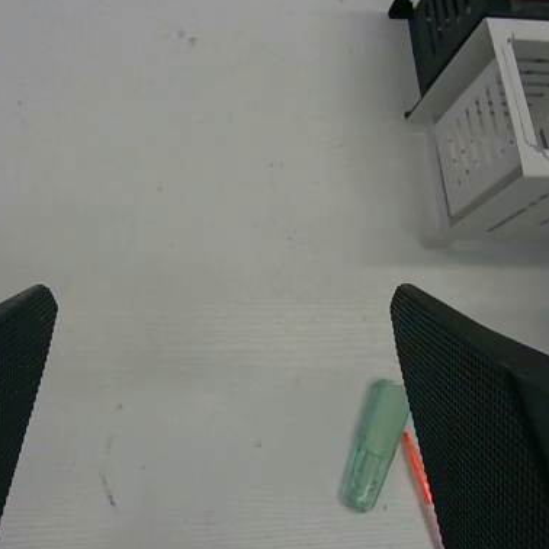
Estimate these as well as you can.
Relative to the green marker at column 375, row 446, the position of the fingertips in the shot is higher.
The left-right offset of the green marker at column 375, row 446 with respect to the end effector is 9 centimetres to the right.
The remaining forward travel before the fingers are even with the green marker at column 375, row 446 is 6 centimetres.
